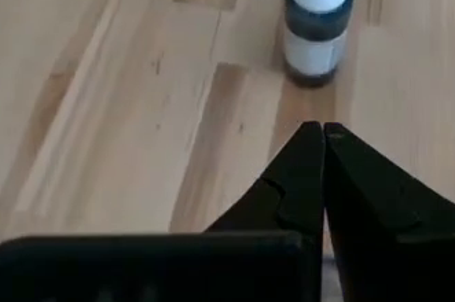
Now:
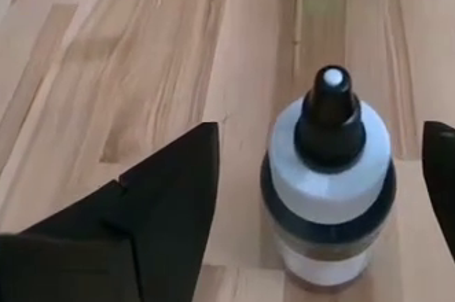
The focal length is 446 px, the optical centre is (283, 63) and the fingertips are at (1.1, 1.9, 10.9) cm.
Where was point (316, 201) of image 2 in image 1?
out of view
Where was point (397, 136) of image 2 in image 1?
[368, 11]
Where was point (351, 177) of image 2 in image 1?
out of view
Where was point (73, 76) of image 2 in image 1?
out of view
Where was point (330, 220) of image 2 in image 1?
[319, 8]
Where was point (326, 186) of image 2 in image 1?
out of view
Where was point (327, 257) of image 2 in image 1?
[315, 36]
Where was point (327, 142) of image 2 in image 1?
out of view
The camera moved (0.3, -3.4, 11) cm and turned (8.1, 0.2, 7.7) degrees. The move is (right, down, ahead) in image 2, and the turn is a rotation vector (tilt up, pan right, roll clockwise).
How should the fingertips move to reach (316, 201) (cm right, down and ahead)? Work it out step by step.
Match in image 1: out of view, so can't triangulate
Estimated depth ≈ 9.4 cm
Right of the camera = (x - centre x) · depth / focal length = (316 - 283) · 9.4 / 446 = 0.7 cm
Down from the camera = (y - centre y) · depth / focal length = (201 - 63) · 9.4 / 446 = 2.9 cm
Offset = (right, down, depth) - fingertips = (0.7, 2.9, 9.4) - (1.1, 1.9, 10.9) = (-0.4, 1.0, -1.5) cm
Would closing now pinch that exact spot? yes
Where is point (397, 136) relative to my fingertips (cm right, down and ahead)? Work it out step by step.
Match in image 1: (368, 11)
Lens distortion: small
Corrected for the turn = (368, 11) rotated by (-8.1, -0.2, -7.7) degrees = (362, 63)
Disparity in y = 63 - 136 = -73 px
Pixels from centre = 63 - 63 = 0 px
Depth = (focal length · move down - pixels from centre · move ahead) / disparity = (446 · (-3.4) - 0 · 11) / (-73) = (-1516.4 - 0) / (-73) = -1516.4 / (-73) = 20.8 cm
Right of the camera = (x - centre x) · depth / focal length = (397 - 283) · 20.8 / 446 = 5.3 cm
Down from the camera = (y - centre y) · depth / focal length = (136 - 63) · 20.8 / 446 = 3.4 cm
Offset = (right, down, depth) - fingertips = (5.3, 3.4, 20.8) - (1.1, 1.9, 10.9) = (4.2, 1.5, 9.9) cm
Would closing now pinch that exact spot? no
